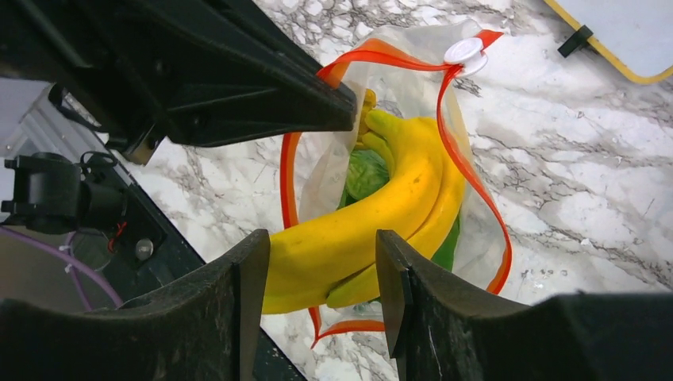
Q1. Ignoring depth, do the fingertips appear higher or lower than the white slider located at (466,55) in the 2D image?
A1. Lower

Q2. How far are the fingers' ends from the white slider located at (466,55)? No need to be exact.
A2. About 10 cm

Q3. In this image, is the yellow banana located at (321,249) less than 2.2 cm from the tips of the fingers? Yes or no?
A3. Yes

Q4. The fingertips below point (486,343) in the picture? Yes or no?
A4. No

